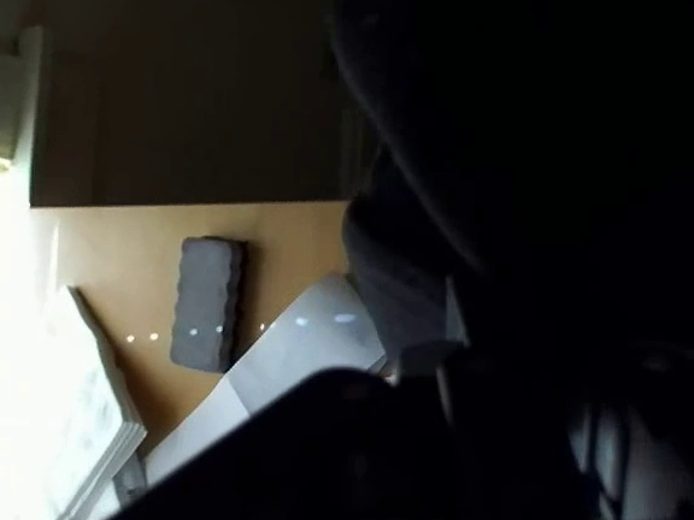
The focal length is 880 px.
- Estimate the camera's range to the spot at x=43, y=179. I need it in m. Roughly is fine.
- About 0.97 meters.
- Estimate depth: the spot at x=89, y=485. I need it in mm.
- It's about 779 millimeters away.
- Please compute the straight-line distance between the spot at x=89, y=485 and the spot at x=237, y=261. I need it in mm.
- They're about 250 millimeters apart.
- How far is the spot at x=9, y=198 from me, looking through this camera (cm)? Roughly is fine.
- The spot at x=9, y=198 sits about 93 centimeters away.
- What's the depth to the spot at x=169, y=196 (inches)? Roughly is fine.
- Its depth is about 45 inches.
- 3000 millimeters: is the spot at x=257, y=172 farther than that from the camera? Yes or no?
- No
